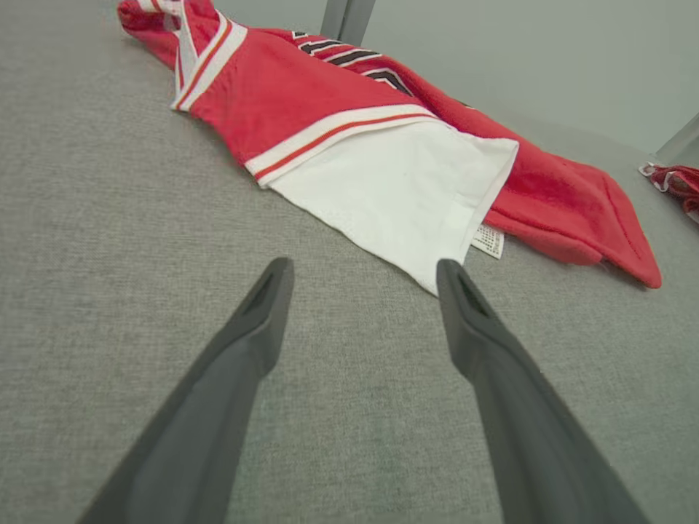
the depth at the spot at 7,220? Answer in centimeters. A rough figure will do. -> Roughly 15 cm
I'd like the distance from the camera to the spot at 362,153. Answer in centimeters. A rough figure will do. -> Roughly 22 cm
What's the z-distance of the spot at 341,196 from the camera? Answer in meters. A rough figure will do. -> Roughly 0.21 m
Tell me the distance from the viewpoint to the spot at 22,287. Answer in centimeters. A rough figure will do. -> Roughly 13 cm
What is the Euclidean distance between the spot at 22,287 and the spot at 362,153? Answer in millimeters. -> Roughly 178 mm
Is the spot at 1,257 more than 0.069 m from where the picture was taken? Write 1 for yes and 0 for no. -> 1
